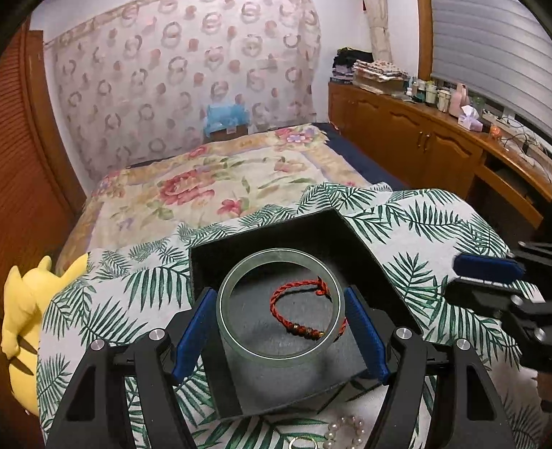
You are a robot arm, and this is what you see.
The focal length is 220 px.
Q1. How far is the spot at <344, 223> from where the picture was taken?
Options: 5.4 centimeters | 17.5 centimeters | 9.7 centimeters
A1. 17.5 centimeters

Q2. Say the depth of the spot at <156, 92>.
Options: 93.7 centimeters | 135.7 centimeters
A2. 135.7 centimeters

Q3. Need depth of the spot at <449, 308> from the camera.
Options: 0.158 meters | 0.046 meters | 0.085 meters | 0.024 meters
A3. 0.158 meters

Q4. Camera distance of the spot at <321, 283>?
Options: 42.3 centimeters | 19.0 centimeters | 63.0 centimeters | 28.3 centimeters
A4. 19.0 centimeters

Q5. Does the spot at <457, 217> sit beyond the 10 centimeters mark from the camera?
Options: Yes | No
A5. Yes

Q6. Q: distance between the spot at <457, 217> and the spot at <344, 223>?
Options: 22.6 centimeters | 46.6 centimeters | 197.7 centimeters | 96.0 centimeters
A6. 22.6 centimeters

